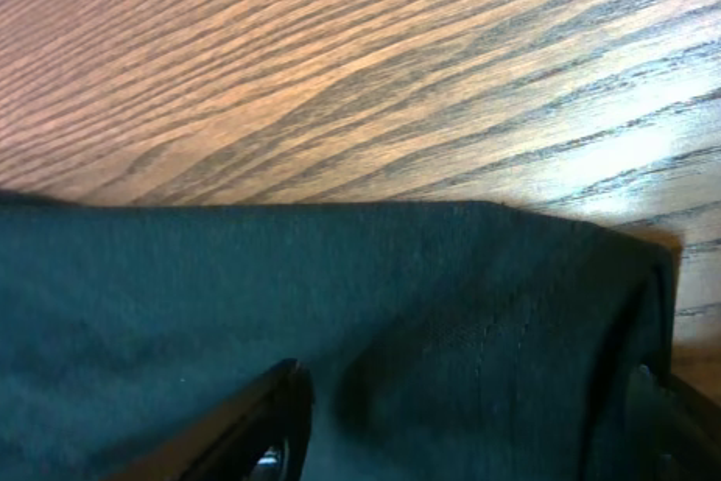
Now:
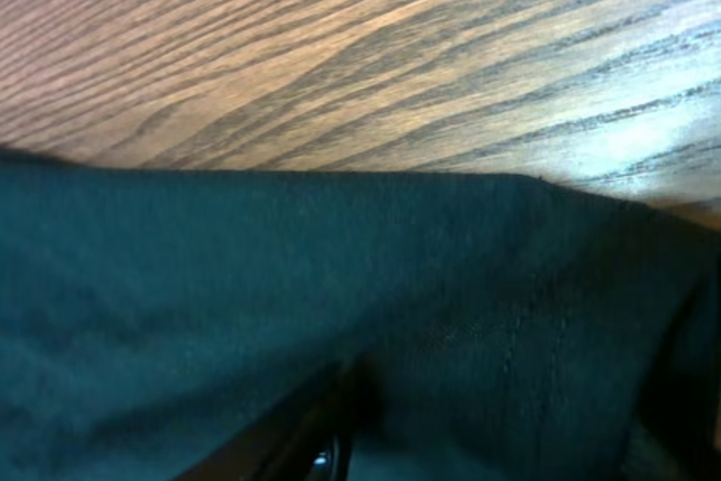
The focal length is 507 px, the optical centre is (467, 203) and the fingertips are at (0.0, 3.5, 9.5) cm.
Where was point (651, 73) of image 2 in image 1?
[596, 108]
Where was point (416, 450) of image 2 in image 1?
[403, 455]
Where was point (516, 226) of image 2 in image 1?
[482, 247]
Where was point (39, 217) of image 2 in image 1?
[35, 255]
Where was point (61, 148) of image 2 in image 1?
[52, 188]
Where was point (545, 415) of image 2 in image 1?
[514, 412]
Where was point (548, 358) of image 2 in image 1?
[512, 361]
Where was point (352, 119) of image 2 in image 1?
[333, 153]
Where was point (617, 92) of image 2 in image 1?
[568, 125]
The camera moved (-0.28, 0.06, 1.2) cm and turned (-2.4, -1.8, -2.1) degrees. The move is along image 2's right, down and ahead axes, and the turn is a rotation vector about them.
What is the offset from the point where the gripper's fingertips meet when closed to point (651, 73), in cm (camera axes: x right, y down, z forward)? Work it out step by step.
Same point in image 1: (596, 108)
Lens distortion: small
With the camera's turn undone = (596, 108) rotated by (2.4, 1.8, 2.1) degrees = (618, 90)
Disparity in x = 618 − 651 = -33 px
Pixels from centre = 618 − 467 = 151 px
Depth = (focal length × move right − pixels from centre × move ahead) / disparity = (507 × (-0.28) − 151 × 1.2) / (-33) = (-141.96 − 181.2) / (-33) = -323.16 / (-33) = 9.8 cm
Right of the camera = (x − centre x) × depth / focal length = (651 − 467) × 9.8 / 507 = 3.6 cm
Down from the camera = (y − centre y) × depth / focal length = (73 − 203) × 9.8 / 507 = -2.5 cm
Offset = (right, down, depth) − fingertips = (3.6, -2.5, 9.8) − (0.0, 3.5, 9.5) = (3.6, -6.0, 0.3) cm
Between the fingers? no
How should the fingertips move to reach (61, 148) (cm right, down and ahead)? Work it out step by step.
Same point in image 1: (52, 188)
Lens distortion: small
With the camera's turn undone = (52, 188) rotated by (2.4, 1.8, 2.1) degrees = (78, 153)
Disparity in x = 78 − 61 = 17 px
Pixels from centre = 78 − 467 = -389 px
Depth = (focal length × move right − pixels from centre × move ahead) / disparity = (507 × (-0.28) − (-389) × 1.2) / 17 = (-141.96 − (-466.8)) / 17 = 324.84 / 17 = 19.1 cm
Right of the camera ≈ -15.5 cm
Down from the camera ≈ -2.1 cm
Offset = (right, down, depth) − fingertips = (-15.5, -2.1, 19.1) − (0.0, 3.5, 9.5) = (-15.5, -5.6, 9.6) cm
Between the fingers? no
